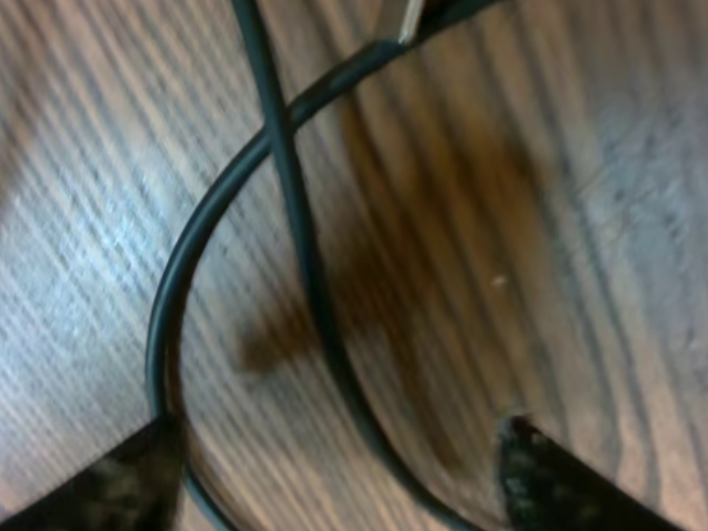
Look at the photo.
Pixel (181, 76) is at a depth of 0.09 metres.
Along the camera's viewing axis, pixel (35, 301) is 0.11 metres out.
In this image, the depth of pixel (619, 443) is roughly 0.11 metres.
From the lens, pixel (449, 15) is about 0.08 metres away.
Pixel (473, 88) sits 0.08 metres from the camera.
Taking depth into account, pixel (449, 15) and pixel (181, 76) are 0.05 metres apart.
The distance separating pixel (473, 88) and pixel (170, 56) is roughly 0.05 metres.
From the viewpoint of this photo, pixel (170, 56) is 0.08 metres away.
